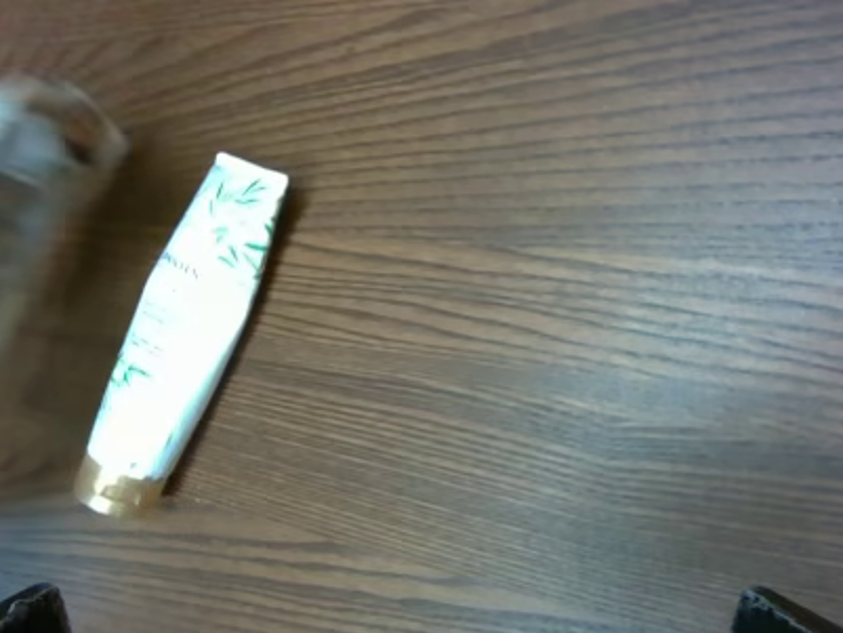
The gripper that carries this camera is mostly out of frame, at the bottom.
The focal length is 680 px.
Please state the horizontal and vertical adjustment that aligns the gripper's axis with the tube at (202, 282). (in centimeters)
left: 10.7 centimeters, then down: 3.7 centimeters
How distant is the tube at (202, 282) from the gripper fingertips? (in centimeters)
30.9 centimeters
